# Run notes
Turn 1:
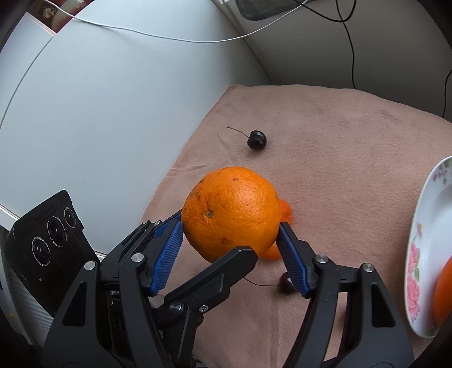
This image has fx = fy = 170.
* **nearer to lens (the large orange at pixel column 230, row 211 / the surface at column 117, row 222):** large orange at pixel column 230, row 211
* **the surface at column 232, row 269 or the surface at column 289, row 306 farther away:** surface at column 289, row 306
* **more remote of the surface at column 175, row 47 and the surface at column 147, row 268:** surface at column 175, row 47
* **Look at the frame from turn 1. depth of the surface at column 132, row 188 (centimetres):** 30.2
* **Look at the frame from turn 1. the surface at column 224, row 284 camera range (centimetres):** 7.4
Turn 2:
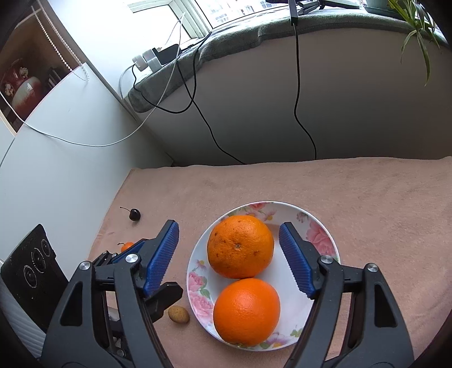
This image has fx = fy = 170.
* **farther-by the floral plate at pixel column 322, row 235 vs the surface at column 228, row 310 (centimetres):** 3.8
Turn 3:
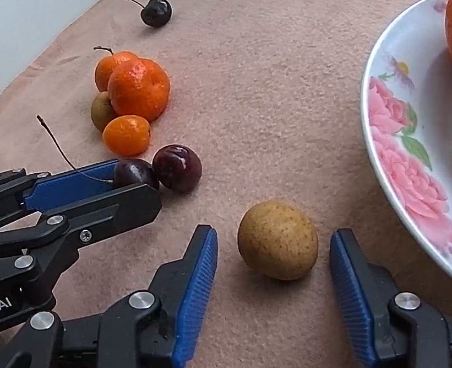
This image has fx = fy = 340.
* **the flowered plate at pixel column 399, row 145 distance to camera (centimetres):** 10.8
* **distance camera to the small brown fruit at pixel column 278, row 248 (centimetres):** 11.0
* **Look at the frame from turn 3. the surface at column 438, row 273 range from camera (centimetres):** 10.0
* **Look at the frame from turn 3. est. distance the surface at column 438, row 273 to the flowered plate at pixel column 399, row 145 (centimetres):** 4.9
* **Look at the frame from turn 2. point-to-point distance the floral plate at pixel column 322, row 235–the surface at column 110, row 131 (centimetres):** 57.8
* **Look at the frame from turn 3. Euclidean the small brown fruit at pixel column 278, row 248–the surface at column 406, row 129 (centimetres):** 6.5
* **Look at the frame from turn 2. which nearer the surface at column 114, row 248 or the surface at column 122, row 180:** surface at column 114, row 248
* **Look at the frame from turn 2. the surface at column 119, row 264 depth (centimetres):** 6.4
